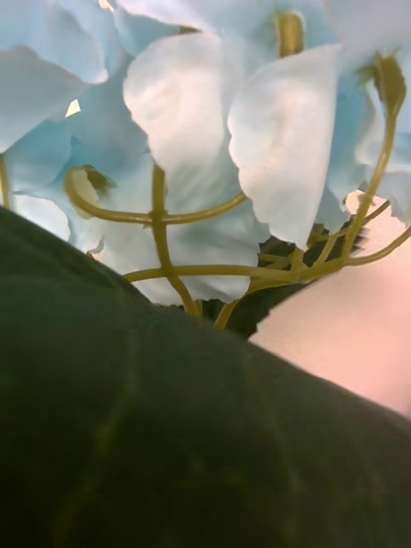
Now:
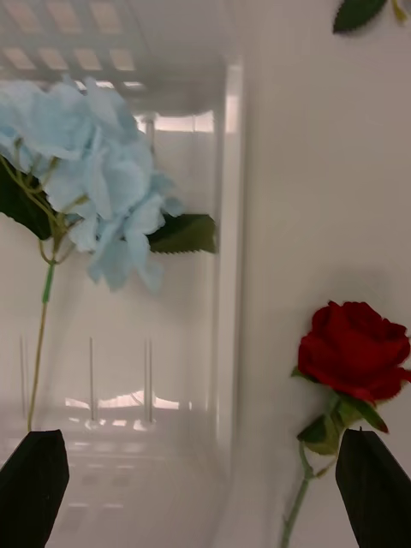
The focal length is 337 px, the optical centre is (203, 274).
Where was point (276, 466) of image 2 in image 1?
out of view
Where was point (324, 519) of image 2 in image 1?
out of view
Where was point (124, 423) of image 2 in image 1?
out of view
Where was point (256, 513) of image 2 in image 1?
out of view
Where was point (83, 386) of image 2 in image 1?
out of view
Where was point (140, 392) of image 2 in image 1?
out of view
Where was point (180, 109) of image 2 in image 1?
out of view
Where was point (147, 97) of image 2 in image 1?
out of view
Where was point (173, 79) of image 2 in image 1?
out of view
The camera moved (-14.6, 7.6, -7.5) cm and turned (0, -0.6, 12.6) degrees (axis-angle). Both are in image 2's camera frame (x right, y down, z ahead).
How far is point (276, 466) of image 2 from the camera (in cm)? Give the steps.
In image 1: out of view, so can't triangulate
Depth by eye ≈ 30.1 cm
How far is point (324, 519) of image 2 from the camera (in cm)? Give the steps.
In image 1: out of view, so can't triangulate
Depth by eye ≈ 30.5 cm
